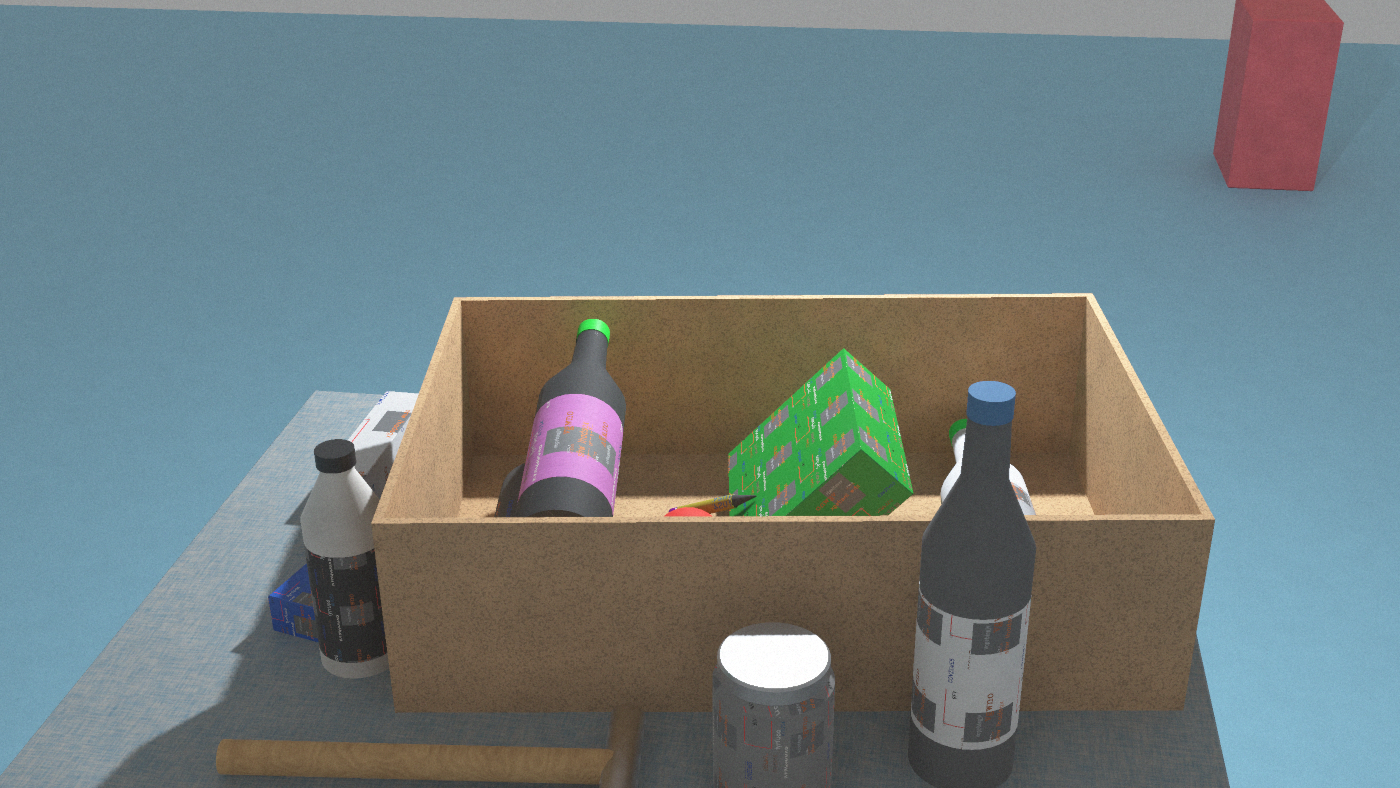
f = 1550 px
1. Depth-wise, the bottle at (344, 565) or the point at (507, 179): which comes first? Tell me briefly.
I'd say the bottle at (344, 565).
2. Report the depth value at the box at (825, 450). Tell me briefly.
It's roughly 1.28 m from the lens.
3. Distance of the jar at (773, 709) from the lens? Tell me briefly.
It's 1.03 m away.
